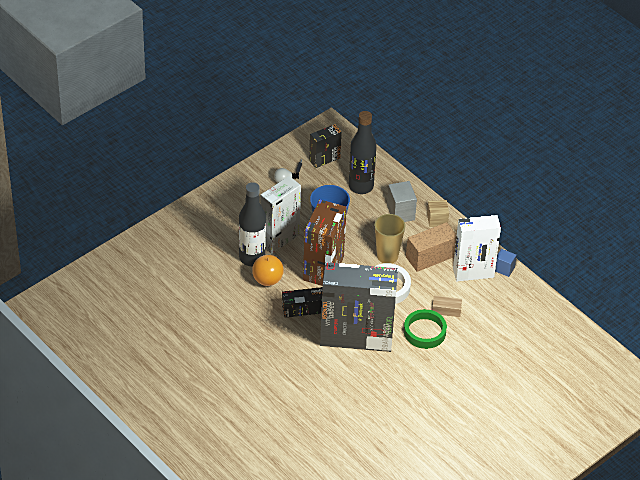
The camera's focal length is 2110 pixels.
need distance the cup at pixel (389, 237) to the bottle at pixel (362, 156)
(Unit: feet)
Answer:
0.8 feet
need distance the surface at (94, 191) to the box at pixel (325, 146)
(Unit: feet)
Answer:
4.7 feet
need distance the surface at (619, 212) to the surface at (394, 187)
(Unit: feet)
Answer:
5.0 feet
need distance the surface at (497, 211) to the surface at (411, 240)
(Unit: feet)
Answer:
4.9 feet
need distance the surface at (449, 197) to the surface at (424, 314)
(Unit: feet)
Answer:
5.2 feet
